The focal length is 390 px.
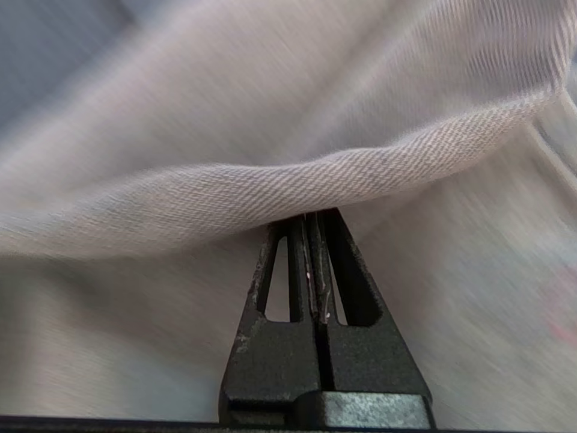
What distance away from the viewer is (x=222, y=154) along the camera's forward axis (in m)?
0.155

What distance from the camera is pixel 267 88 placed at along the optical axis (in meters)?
0.158

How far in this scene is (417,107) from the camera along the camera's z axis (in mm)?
150

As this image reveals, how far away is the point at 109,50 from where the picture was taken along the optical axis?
6.72 inches

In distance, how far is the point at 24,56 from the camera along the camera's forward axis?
17.4 centimetres

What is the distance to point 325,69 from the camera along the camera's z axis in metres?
0.156

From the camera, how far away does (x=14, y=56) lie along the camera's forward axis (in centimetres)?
17.4
